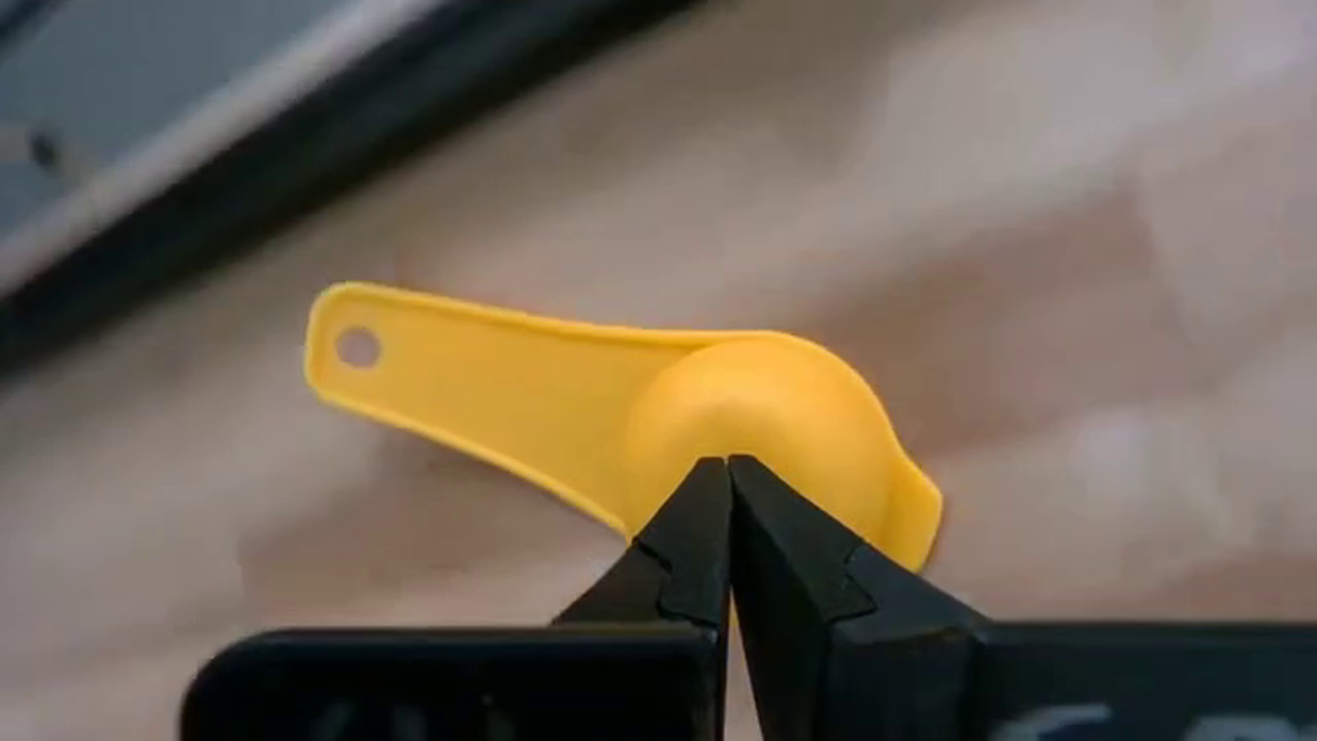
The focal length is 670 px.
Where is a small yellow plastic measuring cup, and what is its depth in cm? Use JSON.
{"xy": [587, 404], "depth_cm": 12.3}
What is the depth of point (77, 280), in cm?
16.8
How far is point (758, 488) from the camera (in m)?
0.092
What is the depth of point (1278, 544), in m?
0.096
